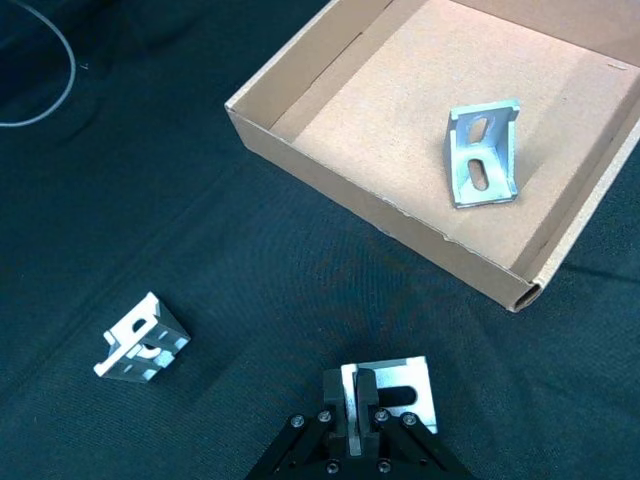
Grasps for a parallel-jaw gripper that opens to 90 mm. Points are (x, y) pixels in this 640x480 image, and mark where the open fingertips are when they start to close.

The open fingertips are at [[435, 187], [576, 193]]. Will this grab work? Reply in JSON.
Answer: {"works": false, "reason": "blocked"}

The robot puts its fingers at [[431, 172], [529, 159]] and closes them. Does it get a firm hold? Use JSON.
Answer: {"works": true}

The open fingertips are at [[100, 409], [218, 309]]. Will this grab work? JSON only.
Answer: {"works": true}

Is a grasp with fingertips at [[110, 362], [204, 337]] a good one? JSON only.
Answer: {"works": true}

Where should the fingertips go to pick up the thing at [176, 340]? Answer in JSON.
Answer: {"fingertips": [[101, 403], [191, 283]]}

